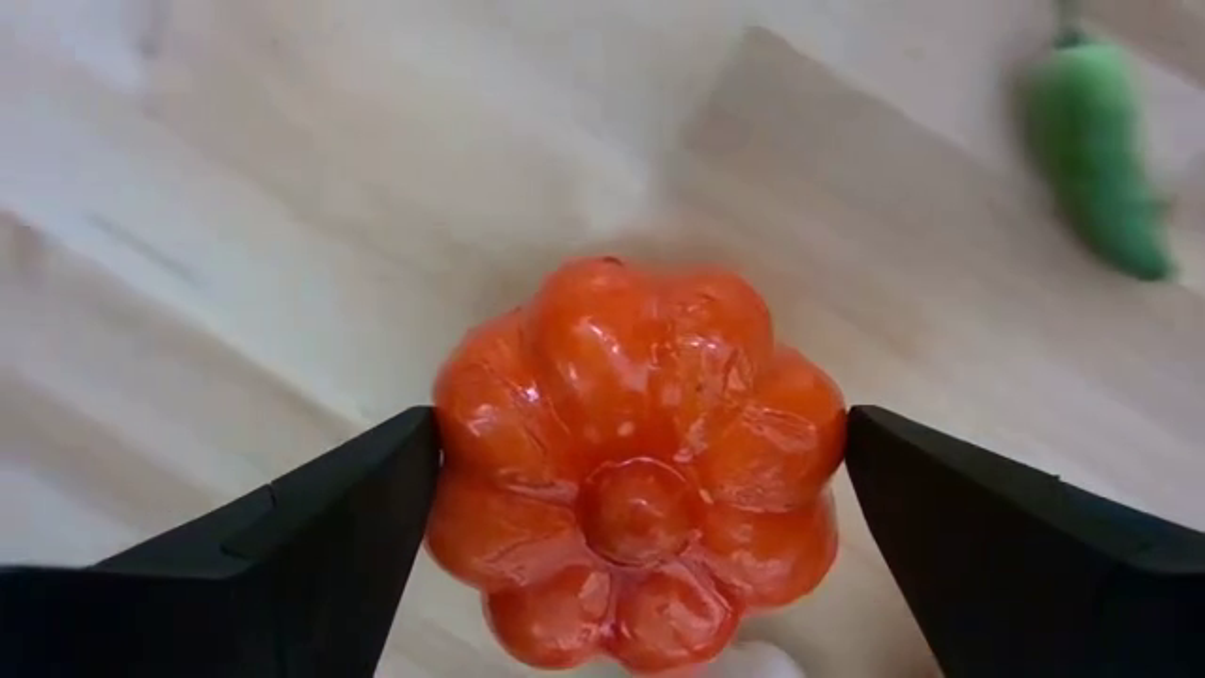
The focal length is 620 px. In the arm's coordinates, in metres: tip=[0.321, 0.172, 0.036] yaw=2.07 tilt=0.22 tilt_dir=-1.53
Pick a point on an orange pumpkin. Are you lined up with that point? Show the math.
Orange pumpkin: pixel (637, 468)
Where the gripper would land: (658, 438)
Error right in the image ≈ -0.002 m
Error up in the image ≈ 0.002 m
Image right, in the arm's axes = (cos(yaw), sin(yaw)) = (cos(2.07), sin(2.07)) = (-0.479, 0.878)
Image up, in the arm's axes = (-sin(yaw), cos(yaw)) = (-0.878, -0.479)
Move = error right × image right + error up × image up = -0.002 × (-0.479, 0.878) + 0.002 × (-0.878, -0.479) = (-0.001, -0.003) m
Target = tip + move = (0.321, 0.172) + (-0.001, -0.003) = (0.320, 0.169) m
Length of the move = √((-0.001)² + (-0.003)²) = 0.003 m
Lined up (within 0.02 m)? 0.003 < 0.02, so yes
